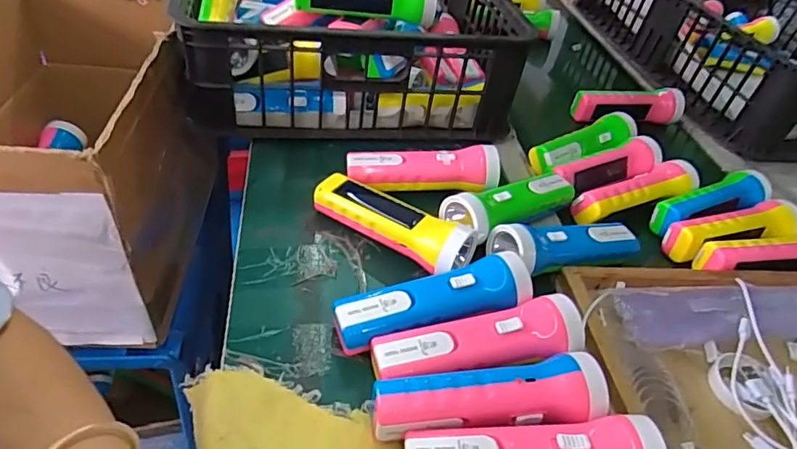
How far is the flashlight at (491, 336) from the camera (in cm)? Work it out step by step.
Endpoints: (371, 364), (581, 317)
Physical size ≈ 16.8 cm
Size in pixels = √((581 - 371)² + (364 - 317)²) = 215 px
Focal length ≈ 520 px
Depth = focal length × physical size / size in pixels = 520 × 16.8 / 215 = 40.6 cm
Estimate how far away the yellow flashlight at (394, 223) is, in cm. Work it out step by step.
Endpoints: (313, 193), (471, 259)
Physical size ≈ 16.5 cm
Size in pixels = √((471 - 313)² + (259 - 193)²) = 171 px
Depth = focal length × physical size / size in pixels = 520 × 16.5 / 171 = 50.2 cm
